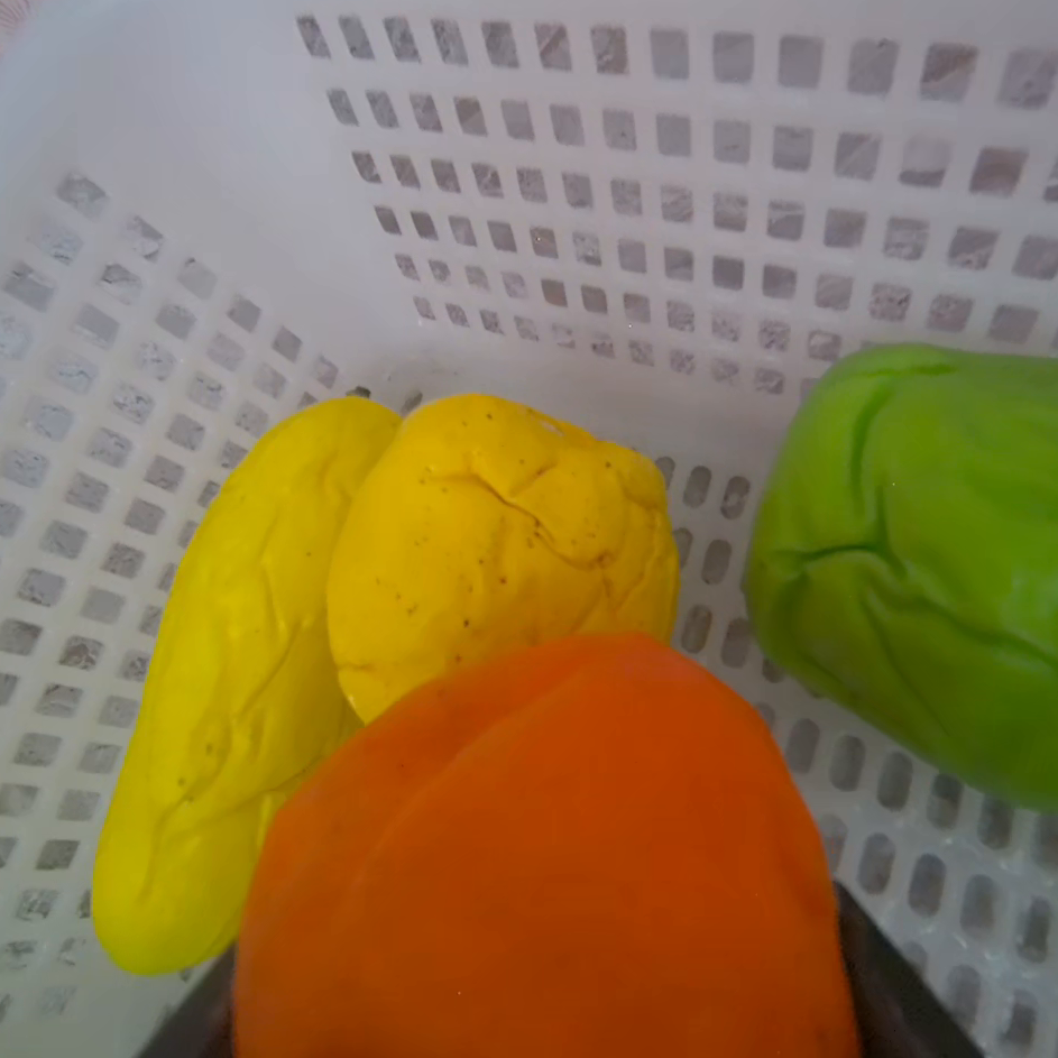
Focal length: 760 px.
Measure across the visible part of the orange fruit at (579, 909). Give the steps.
True span ≈ 6.1 cm
Opposite edges: (244, 909), (835, 909)
Span in the image = 835 - 244 = 591 px
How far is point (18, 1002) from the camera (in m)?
0.17
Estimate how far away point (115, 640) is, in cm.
17.5
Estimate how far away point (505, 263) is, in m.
0.18
